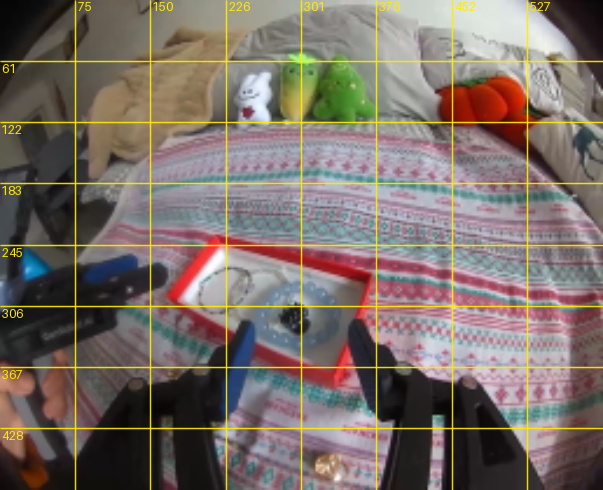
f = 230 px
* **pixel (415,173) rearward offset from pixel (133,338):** 0.091m
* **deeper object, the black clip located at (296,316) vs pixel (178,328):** pixel (178,328)
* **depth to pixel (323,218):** 0.298m
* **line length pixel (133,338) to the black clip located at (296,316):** 0.224m
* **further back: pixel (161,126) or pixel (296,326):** pixel (161,126)
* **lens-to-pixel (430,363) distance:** 0.176m
